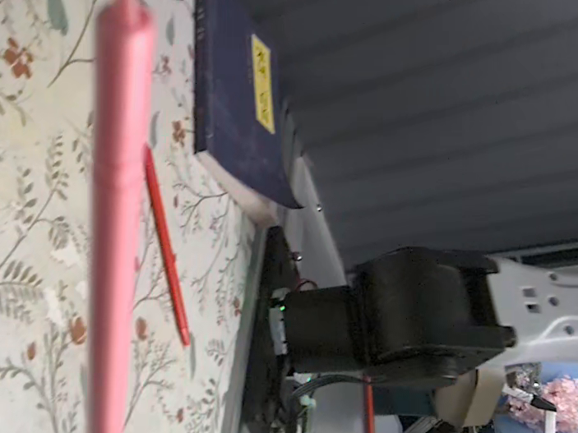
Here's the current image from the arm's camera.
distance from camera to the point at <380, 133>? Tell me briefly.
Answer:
72.4 cm, roughly.
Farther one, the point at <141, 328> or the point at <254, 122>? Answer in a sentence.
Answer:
That would be the point at <254, 122>.
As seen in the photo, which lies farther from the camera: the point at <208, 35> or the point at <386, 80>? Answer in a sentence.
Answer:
The point at <386, 80> sits farther back.
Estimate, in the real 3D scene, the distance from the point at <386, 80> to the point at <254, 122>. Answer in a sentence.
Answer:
That's roughly 24.3 cm.
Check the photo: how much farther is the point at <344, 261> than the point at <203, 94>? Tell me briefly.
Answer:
43.0 cm.
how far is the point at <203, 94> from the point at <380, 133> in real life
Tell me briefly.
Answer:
Close to 34.7 cm.
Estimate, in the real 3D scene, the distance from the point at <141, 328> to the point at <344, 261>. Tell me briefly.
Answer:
58.1 cm or so.
